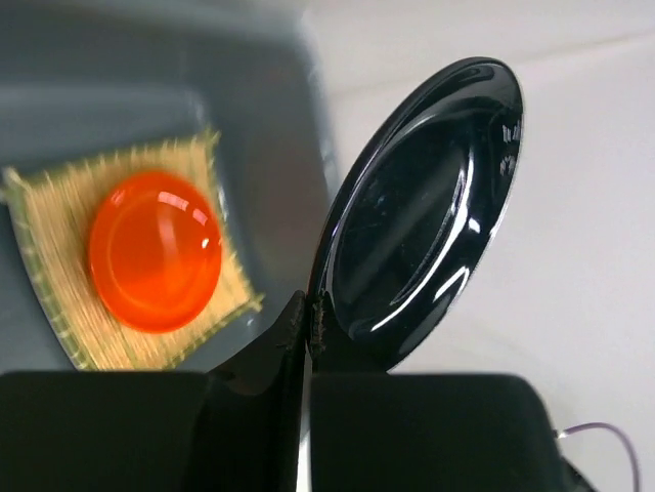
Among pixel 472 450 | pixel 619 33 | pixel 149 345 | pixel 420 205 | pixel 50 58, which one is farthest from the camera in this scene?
pixel 619 33

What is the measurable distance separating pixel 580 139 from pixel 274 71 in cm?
45.3

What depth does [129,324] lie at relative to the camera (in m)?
0.344

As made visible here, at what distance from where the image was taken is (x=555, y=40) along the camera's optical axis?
50.2cm

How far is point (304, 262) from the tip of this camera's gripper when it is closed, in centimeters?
30.5

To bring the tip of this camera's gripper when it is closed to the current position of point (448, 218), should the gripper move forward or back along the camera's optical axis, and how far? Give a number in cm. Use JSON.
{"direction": "forward", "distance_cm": 5.1}

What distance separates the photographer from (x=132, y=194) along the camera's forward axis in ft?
1.153

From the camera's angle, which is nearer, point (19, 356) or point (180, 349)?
point (19, 356)

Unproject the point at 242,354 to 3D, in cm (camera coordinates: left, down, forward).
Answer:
(1.9, 2.3, 8.8)

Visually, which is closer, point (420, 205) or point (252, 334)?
point (420, 205)

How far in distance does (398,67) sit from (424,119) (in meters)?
0.509

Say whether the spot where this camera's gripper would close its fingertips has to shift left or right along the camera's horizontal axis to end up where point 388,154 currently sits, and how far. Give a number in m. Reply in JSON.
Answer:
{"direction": "right", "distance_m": 0.028}

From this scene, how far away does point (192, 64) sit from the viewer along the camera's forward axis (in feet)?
1.194

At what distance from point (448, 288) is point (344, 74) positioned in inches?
20.59

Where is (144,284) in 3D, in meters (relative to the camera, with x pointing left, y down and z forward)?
(0.164, 0.031, 0.360)

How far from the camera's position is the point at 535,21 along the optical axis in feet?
1.646

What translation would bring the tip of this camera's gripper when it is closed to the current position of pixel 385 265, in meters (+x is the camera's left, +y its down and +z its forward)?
(-0.032, -0.009, 0.031)

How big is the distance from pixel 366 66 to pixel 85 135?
43.4cm

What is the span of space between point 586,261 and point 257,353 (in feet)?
2.138

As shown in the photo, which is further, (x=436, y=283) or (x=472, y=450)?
(x=436, y=283)

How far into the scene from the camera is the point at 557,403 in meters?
0.663

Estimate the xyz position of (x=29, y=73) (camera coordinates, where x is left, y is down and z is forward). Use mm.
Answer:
(208, -123, 278)

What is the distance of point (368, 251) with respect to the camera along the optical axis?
6.62 inches

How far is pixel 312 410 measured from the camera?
3.2 centimetres

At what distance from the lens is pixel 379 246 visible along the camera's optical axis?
172mm

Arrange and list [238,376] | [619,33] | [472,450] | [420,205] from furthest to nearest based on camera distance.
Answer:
[619,33], [420,205], [238,376], [472,450]

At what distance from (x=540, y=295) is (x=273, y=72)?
20.79 inches
